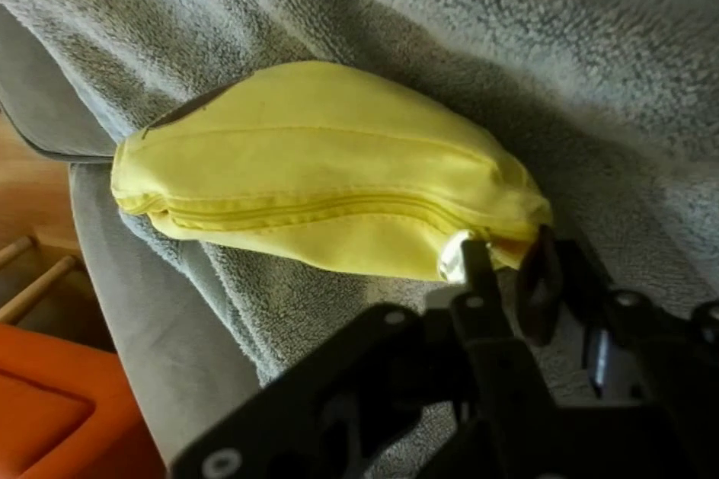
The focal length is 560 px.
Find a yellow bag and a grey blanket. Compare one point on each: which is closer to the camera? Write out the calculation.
Yellow bag: pixel (323, 171), depth ~ 19.1 cm
Grey blanket: pixel (672, 61), depth ~ 14.5 cm
Comparison: 14.5 < 19.1
Closer to the camera: grey blanket
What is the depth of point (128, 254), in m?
0.423
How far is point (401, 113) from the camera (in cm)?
19.1
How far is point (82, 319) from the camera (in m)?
1.440
